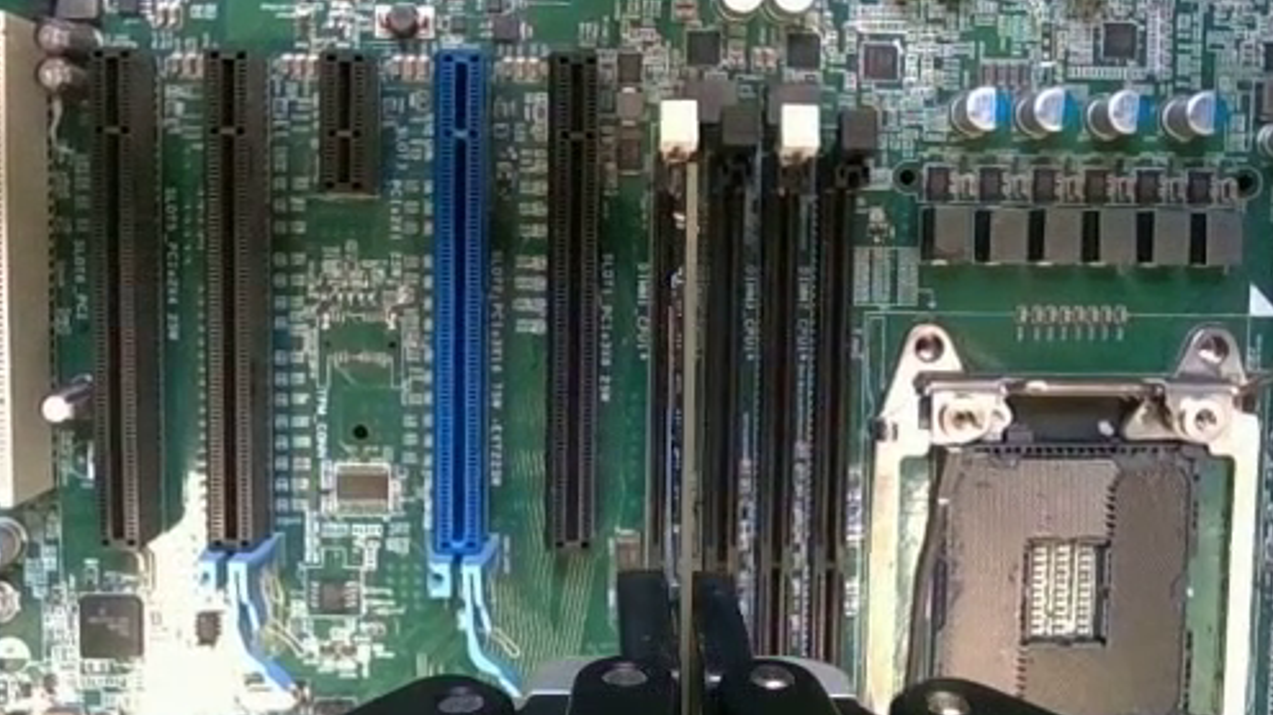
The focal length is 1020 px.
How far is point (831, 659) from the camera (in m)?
0.19
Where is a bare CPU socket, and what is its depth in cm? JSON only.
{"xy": [1063, 569], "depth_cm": 19.4}
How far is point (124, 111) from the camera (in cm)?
17.5
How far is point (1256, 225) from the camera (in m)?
0.19
